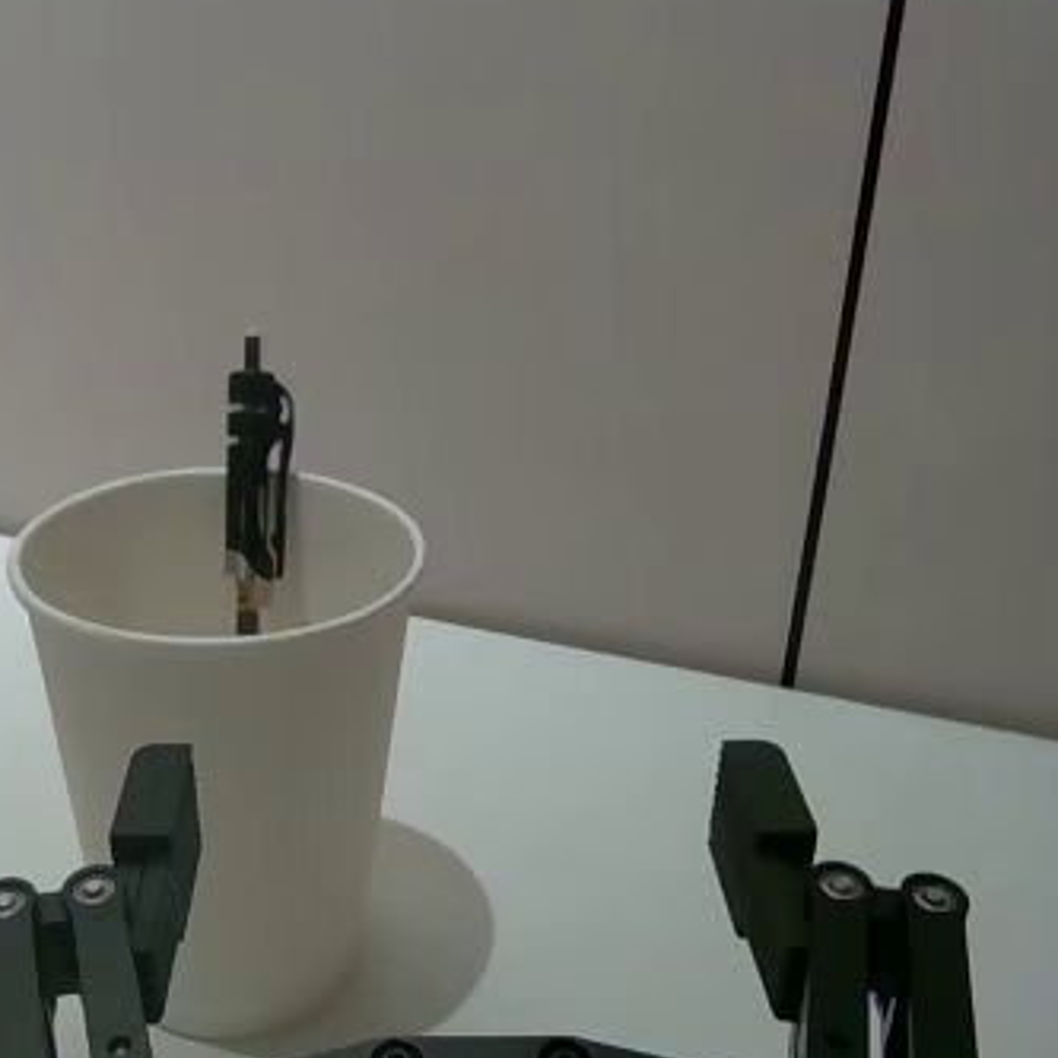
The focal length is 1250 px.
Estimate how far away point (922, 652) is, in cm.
41.9
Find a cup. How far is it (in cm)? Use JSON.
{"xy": [217, 741], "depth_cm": 24.2}
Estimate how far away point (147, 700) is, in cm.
23.9
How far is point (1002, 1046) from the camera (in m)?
0.290
